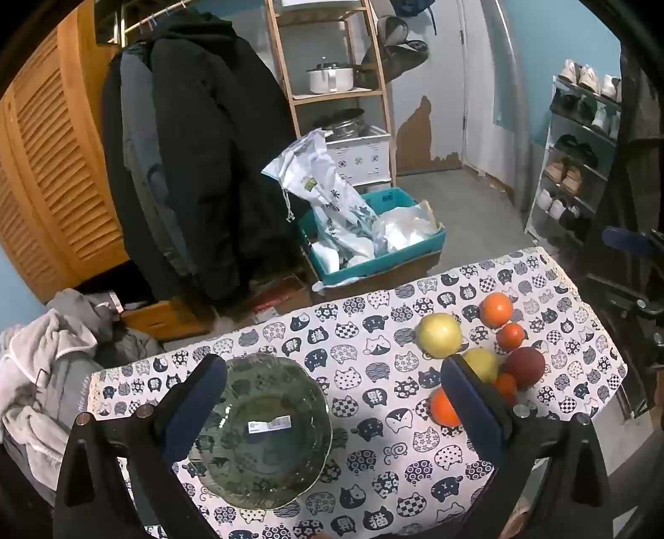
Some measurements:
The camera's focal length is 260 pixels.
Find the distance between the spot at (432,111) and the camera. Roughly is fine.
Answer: 143 centimetres
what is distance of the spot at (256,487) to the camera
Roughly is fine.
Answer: 27 centimetres
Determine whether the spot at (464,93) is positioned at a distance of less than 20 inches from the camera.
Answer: No
